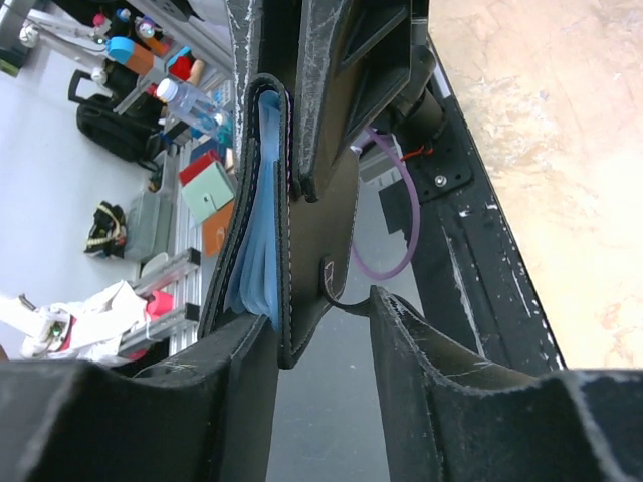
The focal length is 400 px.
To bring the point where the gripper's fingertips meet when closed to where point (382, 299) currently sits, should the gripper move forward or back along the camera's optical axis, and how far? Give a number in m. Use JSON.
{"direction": "back", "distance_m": 0.024}

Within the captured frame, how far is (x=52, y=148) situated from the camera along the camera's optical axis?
2.404 meters

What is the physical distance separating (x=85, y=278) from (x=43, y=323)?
177.7cm

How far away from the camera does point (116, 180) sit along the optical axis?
8.685 ft

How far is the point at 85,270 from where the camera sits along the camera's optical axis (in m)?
2.319

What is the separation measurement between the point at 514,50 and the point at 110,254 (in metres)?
2.477

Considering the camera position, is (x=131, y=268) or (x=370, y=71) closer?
(x=370, y=71)

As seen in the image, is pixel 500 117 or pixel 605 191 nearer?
pixel 605 191

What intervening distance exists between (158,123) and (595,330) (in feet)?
5.999

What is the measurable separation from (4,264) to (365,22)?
2552 mm

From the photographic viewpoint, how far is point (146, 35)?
3.973 feet

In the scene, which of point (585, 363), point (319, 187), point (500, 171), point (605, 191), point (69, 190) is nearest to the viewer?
point (319, 187)

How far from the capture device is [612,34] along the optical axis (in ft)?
1.297

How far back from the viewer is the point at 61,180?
7.809 feet

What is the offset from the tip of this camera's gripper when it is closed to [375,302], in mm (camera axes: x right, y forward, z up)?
(17, -14, -1)

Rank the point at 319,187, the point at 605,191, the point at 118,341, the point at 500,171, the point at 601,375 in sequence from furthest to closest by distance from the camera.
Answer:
the point at 118,341
the point at 500,171
the point at 605,191
the point at 319,187
the point at 601,375

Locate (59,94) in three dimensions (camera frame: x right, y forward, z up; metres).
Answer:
(-1.759, 2.546, 0.994)

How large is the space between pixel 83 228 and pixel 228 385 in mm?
2750

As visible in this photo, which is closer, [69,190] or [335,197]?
[335,197]

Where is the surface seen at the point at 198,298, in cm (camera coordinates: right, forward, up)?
(-22.9, 68.9, -9.0)

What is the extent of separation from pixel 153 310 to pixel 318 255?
2.341ft

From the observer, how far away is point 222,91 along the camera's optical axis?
2.645 ft

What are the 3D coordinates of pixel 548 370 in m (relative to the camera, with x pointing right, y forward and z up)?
(0.191, 0.341, -0.107)

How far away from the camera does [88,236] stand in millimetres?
2345

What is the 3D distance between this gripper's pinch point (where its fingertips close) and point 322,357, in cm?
36.1

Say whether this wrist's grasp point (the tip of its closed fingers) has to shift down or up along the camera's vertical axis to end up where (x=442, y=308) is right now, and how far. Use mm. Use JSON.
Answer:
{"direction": "down", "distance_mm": 47}

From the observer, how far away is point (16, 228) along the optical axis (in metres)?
2.117
